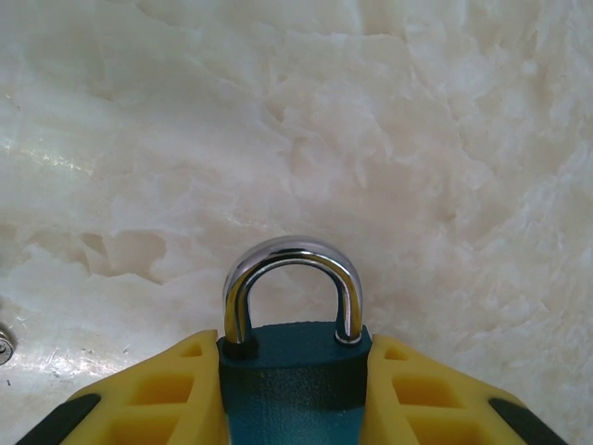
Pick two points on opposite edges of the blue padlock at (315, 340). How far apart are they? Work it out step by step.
Actual span ≈ 3.7 cm
Opposite edges: (219, 340), (371, 340)
Span in pixels = 371 - 219 = 152 px
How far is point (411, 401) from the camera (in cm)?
7.3
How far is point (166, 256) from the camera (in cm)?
19.3
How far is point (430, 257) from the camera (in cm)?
27.0
